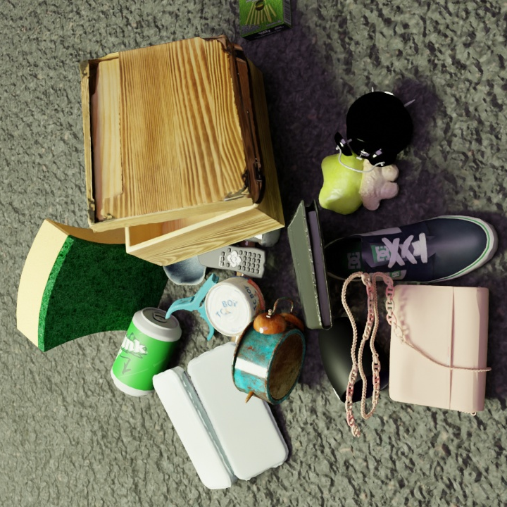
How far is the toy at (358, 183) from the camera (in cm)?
90.9
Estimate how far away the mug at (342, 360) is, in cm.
90.6
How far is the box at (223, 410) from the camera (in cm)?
101.7
